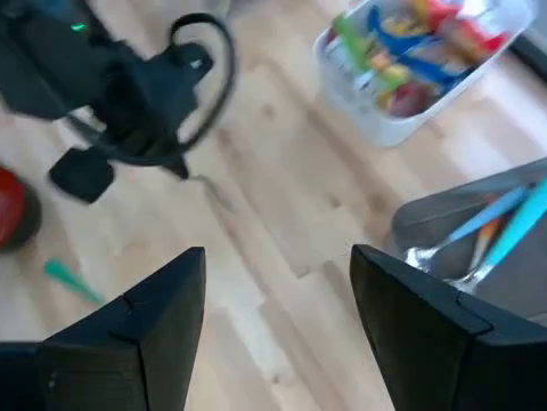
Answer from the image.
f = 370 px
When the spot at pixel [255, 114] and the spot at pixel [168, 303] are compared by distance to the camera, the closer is the spot at pixel [168, 303].
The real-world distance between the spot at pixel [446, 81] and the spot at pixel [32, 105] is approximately 34.7 cm.
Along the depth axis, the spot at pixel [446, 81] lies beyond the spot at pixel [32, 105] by 14.2 cm.
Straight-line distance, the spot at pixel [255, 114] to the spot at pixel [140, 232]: 20.9 cm.
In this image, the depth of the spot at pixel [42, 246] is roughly 46.1 cm.
